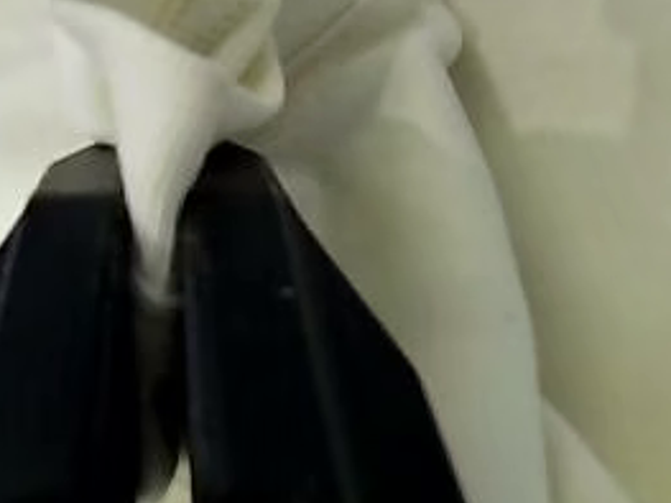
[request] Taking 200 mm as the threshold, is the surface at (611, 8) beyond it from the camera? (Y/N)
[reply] N
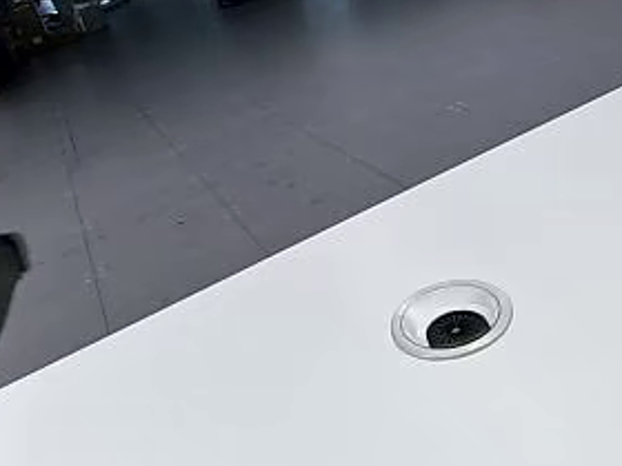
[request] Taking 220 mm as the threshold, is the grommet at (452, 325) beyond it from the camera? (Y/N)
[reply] Y
